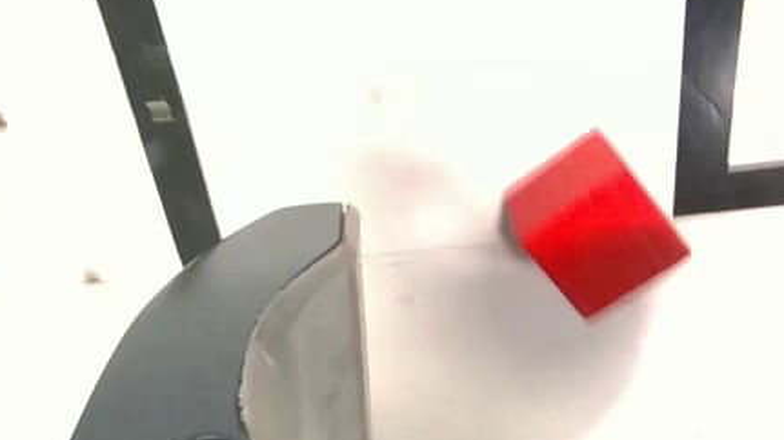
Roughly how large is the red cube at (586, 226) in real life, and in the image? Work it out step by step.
Physical size ≈ 5.5 cm
Edges: (540, 167), (636, 288)
Size in the image = √((636 − 540)² + (288 − 167)²) = 154 px
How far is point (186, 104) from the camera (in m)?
0.254
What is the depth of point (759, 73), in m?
0.233
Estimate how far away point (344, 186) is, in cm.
26.5
